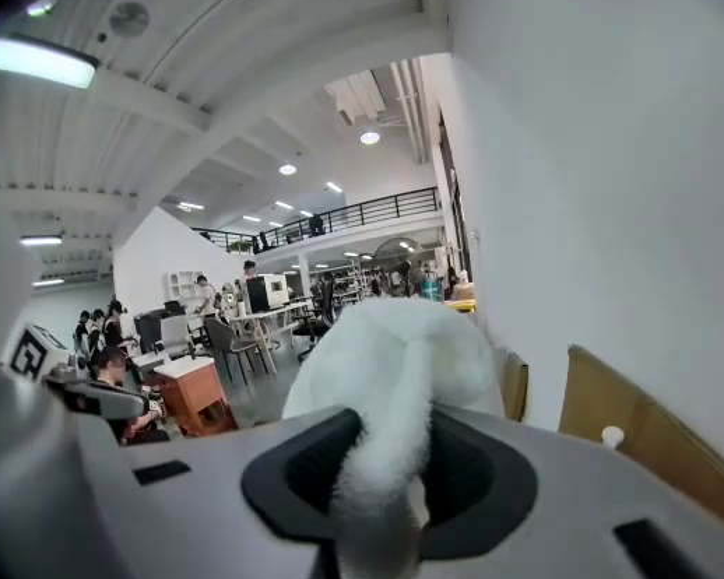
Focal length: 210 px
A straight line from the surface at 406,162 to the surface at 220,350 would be 693.6 cm long.
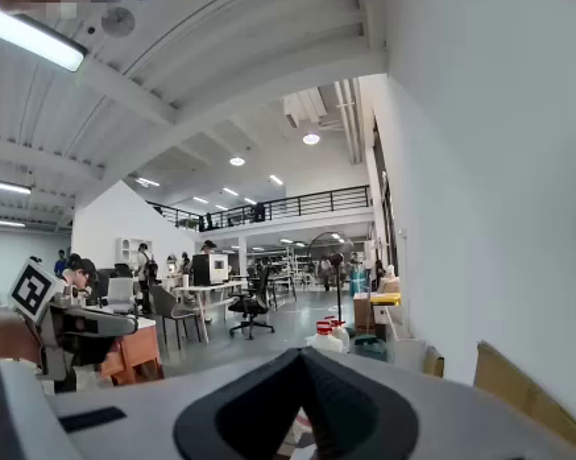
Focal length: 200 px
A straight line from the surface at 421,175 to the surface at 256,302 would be 258.3 cm long.
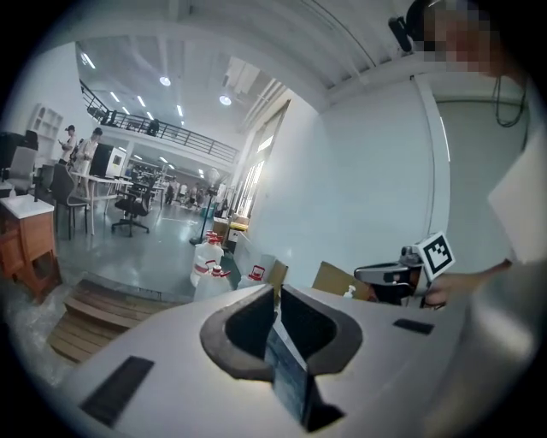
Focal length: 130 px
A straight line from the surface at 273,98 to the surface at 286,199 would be 435.9 cm long.
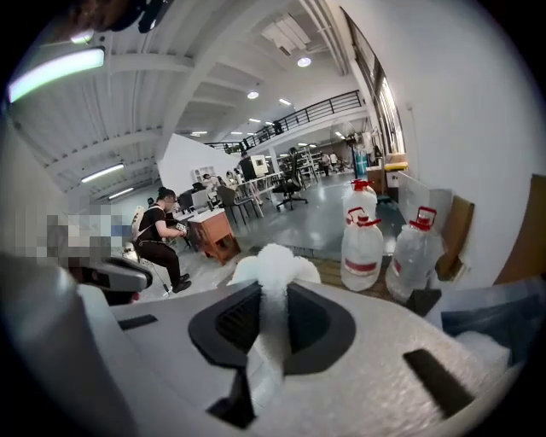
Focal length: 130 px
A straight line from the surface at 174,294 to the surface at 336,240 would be 224.1 cm long.
